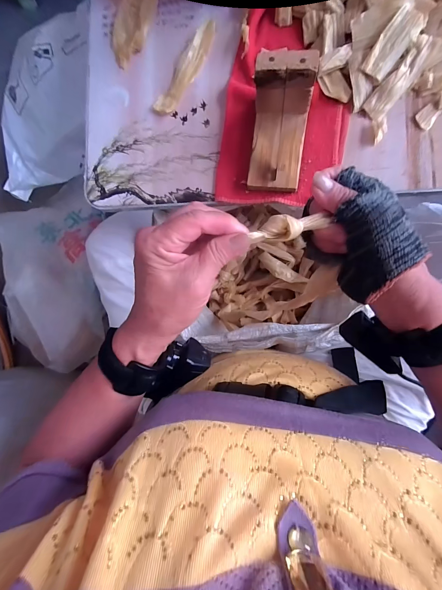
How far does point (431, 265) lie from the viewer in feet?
1.20

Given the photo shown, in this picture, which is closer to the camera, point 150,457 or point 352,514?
point 352,514

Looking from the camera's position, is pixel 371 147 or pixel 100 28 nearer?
pixel 371 147

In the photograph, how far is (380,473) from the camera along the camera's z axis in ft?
0.56

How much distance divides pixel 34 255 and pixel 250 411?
742 millimetres

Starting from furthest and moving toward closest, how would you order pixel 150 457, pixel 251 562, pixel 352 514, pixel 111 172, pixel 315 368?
pixel 111 172, pixel 315 368, pixel 150 457, pixel 352 514, pixel 251 562

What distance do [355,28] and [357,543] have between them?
0.46 meters

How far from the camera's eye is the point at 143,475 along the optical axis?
0.17 m

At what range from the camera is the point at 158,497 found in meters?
0.15

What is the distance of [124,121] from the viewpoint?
14.73 inches

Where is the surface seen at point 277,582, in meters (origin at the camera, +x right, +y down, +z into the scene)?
(0.026, 0.130, 0.121)

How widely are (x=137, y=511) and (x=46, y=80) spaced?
794 mm

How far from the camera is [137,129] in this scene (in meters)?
0.37

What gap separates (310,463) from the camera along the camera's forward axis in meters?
0.17

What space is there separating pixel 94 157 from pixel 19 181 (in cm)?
51.5

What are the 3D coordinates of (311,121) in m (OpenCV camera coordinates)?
(0.109, -0.209, 0.323)

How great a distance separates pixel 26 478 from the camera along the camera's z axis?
209 millimetres

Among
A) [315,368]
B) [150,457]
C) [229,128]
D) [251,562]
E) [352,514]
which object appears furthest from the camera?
[229,128]

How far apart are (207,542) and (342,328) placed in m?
0.23

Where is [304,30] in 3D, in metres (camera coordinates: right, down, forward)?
(0.101, -0.317, 0.321)

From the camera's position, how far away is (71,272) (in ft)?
2.25

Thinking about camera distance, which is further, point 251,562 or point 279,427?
point 279,427

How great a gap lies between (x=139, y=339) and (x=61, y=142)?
689mm
